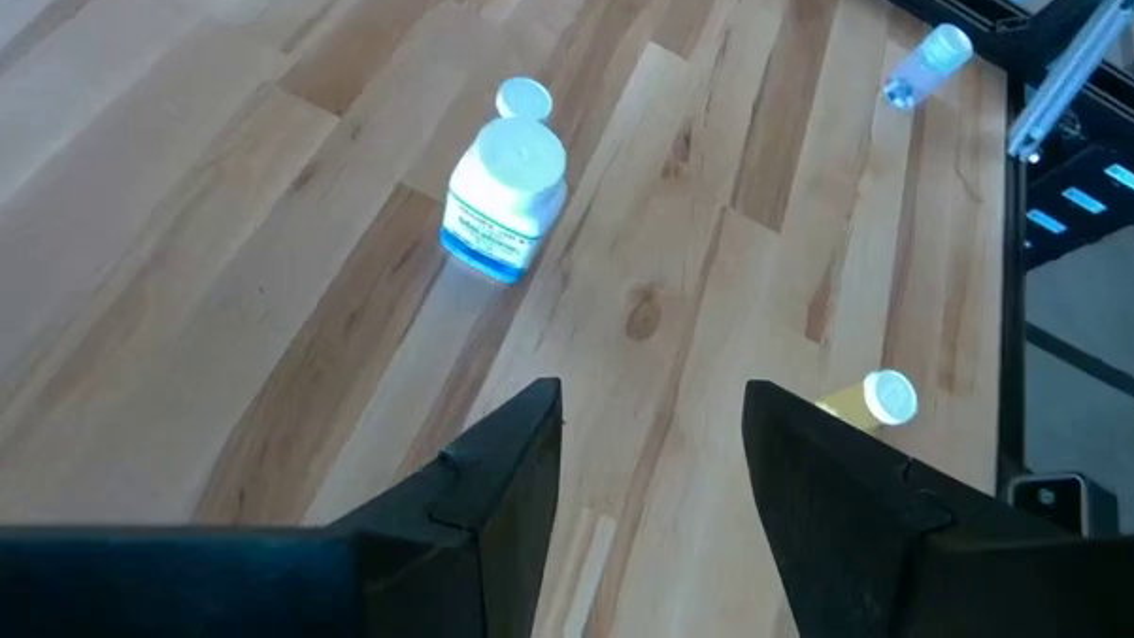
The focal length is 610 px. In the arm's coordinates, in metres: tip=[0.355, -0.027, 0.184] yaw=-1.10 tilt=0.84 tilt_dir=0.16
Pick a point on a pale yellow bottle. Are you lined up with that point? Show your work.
Pale yellow bottle: at (874, 402)
Going straight down, the gripper lands at: (493, 520)
Offset right in the picture ≈ 0.177 m
Offset up in the picture ≈ 0.054 m
Picture right, in the arm's axes = (cos(yaw), sin(yaw)) = (cos(-1.10), sin(-1.10)) = (0.454, -0.891)
Picture up, in the arm's axes = (-sin(yaw), cos(yaw)) = (0.891, 0.454)
Move = offset right * picture right + offset up * picture up = 0.177 * (0.454, -0.891) + 0.054 * (0.891, 0.454) = (0.128, -0.133) m
Goal = tip + move = (0.355, -0.027) + (0.128, -0.133) = (0.483, -0.160) m
Length of the move = sqrt(0.128^2 + (-0.133)^2) = 0.185 m
Lined up (within 0.02 m)? 0.185 >= 0.02, so no
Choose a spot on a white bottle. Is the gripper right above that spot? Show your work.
White bottle: at (504, 201)
Going straight down, the gripper lands at: (493, 520)
Offset right in the picture ≈ -0.017 m
Offset up in the picture ≈ 0.122 m
Picture right, in the arm's axes = (cos(yaw), sin(yaw)) = (cos(-1.10), sin(-1.10)) = (0.454, -0.891)
Picture up, in the arm's axes = (-sin(yaw), cos(yaw)) = (0.891, 0.454)
Move = offset right * picture right + offset up * picture up = -0.017 * (0.454, -0.891) + 0.122 * (0.891, 0.454) = (0.101, 0.071) m
Goal = tip + move = (0.355, -0.027) + (0.101, 0.071) = (0.456, 0.044) m
Length of the move = sqrt(0.101^2 + 0.071^2) = 0.123 m
Lined up (within 0.02 m)? 0.123 >= 0.02, so no
